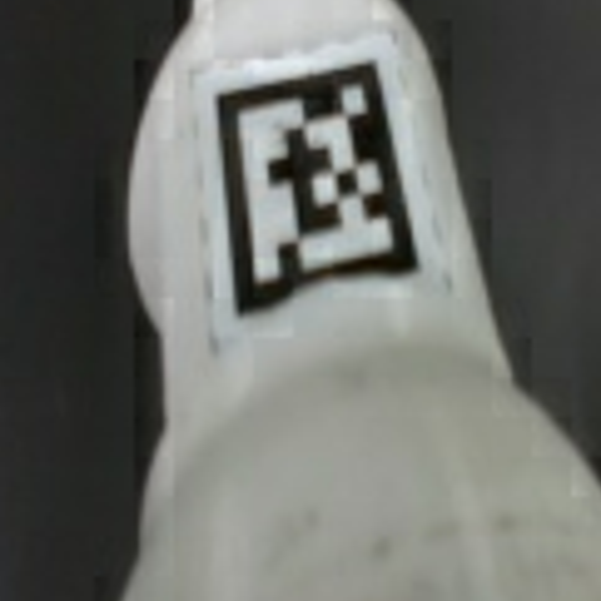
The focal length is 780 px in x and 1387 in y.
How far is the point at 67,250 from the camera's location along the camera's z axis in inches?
7.38

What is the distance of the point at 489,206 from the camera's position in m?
0.20

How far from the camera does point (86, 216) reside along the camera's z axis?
0.19 metres

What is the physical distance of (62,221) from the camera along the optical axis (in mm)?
188

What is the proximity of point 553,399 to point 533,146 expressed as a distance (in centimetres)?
3.8

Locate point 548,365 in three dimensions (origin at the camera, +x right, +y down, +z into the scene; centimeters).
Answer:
(6.6, 1.0, 20.5)

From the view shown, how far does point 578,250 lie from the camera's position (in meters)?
0.21

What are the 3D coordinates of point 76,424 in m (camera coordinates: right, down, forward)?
(-0.052, 0.016, 0.187)

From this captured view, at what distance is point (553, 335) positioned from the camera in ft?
0.68

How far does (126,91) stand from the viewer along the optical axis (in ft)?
0.62

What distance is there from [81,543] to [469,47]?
0.12m

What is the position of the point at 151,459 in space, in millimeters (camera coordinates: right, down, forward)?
(-36, 21, 190)

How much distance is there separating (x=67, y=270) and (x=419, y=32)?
93 millimetres

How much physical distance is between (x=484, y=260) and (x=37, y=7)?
0.12 meters

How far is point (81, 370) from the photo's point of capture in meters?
0.19

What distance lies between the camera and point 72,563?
187 mm
